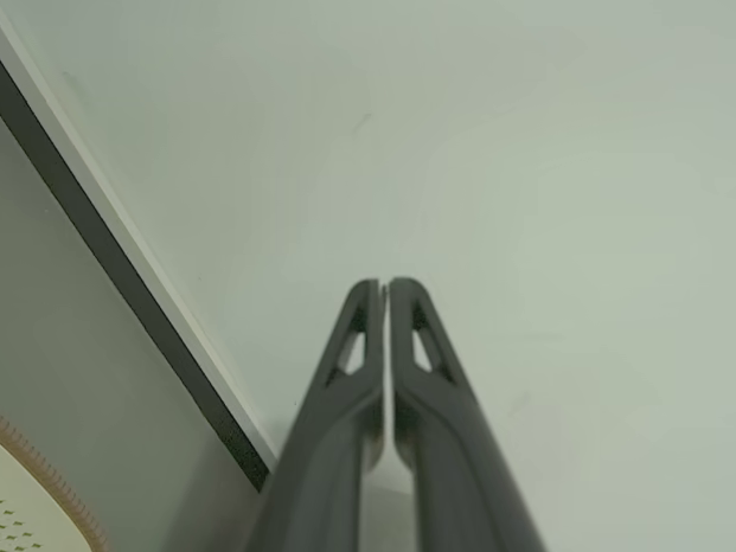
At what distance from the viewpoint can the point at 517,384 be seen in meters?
0.747

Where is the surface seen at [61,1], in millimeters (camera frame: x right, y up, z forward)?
(-298, 267, 544)

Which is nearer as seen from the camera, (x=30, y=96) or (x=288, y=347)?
(x=30, y=96)

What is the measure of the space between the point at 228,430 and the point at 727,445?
2.256ft

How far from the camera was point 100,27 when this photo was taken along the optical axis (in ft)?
1.816

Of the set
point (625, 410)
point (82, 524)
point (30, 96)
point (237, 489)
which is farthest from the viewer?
point (237, 489)

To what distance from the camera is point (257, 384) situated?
2.640ft

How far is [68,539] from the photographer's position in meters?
0.441

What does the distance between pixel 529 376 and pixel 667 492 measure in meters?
0.303

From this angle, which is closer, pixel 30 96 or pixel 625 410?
pixel 30 96

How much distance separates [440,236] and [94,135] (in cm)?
39.3

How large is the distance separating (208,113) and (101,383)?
34.0 cm

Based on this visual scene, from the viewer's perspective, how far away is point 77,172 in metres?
0.636

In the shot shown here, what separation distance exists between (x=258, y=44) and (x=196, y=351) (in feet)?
1.338

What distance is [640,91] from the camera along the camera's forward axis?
1.739 ft

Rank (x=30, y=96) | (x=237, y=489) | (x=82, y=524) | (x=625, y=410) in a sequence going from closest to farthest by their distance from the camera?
(x=82, y=524) < (x=30, y=96) < (x=625, y=410) < (x=237, y=489)

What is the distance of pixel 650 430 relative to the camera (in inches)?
30.06

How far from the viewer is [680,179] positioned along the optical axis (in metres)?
0.572

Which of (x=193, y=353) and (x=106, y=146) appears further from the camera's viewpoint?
(x=193, y=353)

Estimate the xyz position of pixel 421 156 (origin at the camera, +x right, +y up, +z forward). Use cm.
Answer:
(5.5, 12.3, 59.1)

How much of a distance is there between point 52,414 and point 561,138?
0.592 metres

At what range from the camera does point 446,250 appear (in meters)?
0.649

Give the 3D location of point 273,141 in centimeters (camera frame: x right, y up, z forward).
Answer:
(-9.9, 14.1, 60.1)
